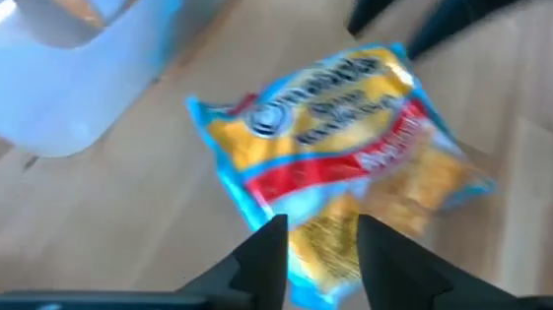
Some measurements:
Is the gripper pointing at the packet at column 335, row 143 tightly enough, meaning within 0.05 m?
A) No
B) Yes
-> B)
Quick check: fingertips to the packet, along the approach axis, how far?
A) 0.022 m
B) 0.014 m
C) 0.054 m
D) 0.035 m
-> C)
